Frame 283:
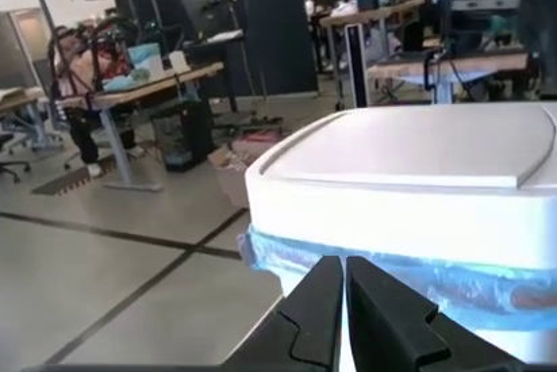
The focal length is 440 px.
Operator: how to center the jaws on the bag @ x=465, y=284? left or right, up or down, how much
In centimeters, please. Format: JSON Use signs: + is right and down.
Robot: {"right_cm": 7.0, "down_cm": 5.9}
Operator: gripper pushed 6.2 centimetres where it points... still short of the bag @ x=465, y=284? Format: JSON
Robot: {"result": true}
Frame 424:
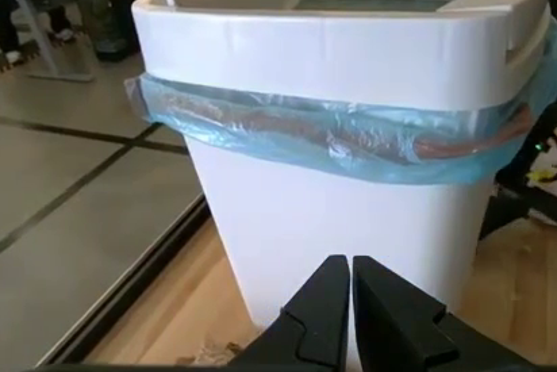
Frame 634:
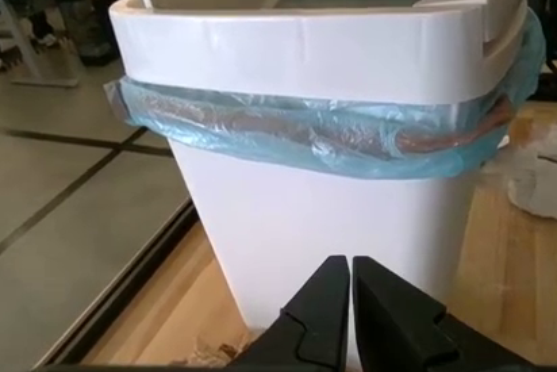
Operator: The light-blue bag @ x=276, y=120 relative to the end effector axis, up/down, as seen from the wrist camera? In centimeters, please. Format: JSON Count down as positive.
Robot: {"down_cm": -1.9}
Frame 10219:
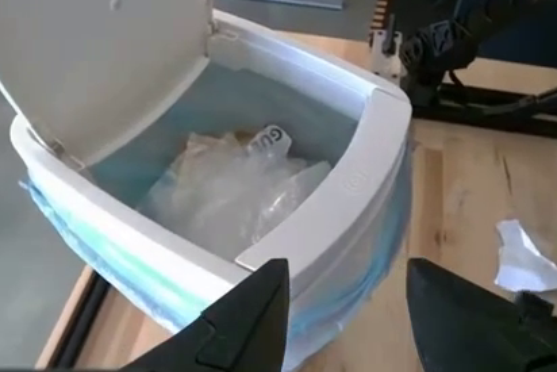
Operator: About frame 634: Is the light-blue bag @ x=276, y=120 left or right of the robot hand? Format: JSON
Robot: {"result": "left"}
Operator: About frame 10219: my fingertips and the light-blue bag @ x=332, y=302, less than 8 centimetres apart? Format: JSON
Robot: {"result": false}
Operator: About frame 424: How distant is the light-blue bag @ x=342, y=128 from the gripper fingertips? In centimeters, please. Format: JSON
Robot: {"result_cm": 10.8}
